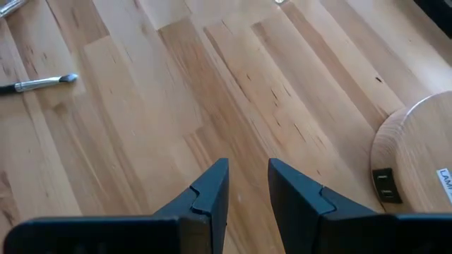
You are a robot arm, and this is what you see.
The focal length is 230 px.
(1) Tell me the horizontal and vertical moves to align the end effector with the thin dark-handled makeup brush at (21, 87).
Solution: Approximately 210 millimetres to the left and 16 millimetres up.
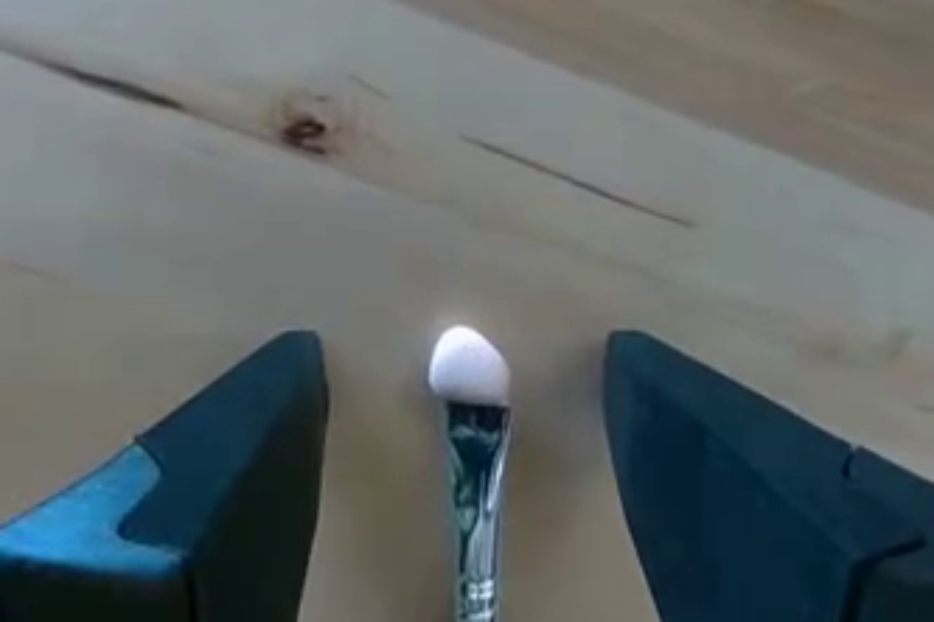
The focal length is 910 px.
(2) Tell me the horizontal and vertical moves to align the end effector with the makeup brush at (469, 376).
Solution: Approximately 2 millimetres to the left and 5 millimetres up.
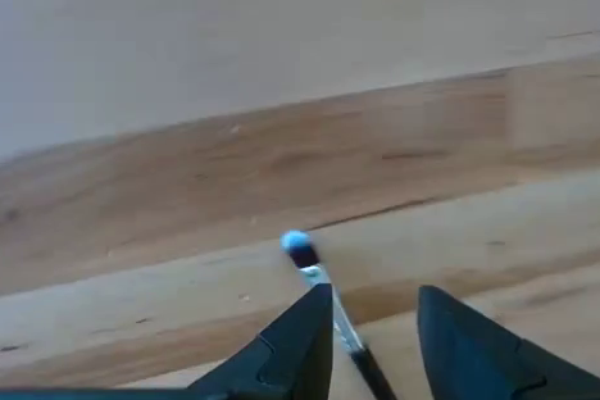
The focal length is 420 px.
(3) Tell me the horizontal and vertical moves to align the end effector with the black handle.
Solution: Approximately 3 millimetres to the left and 49 millimetres down.
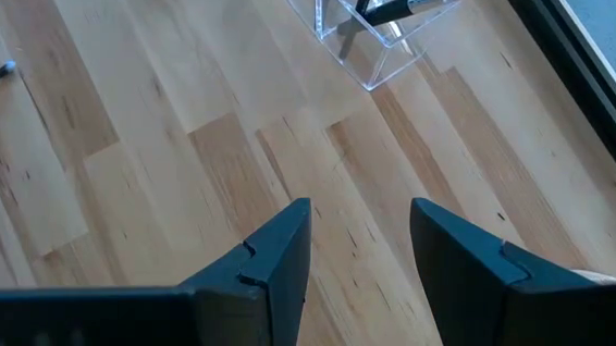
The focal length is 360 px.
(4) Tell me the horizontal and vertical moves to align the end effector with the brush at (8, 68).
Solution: Approximately 248 millimetres to the left and 23 millimetres up.
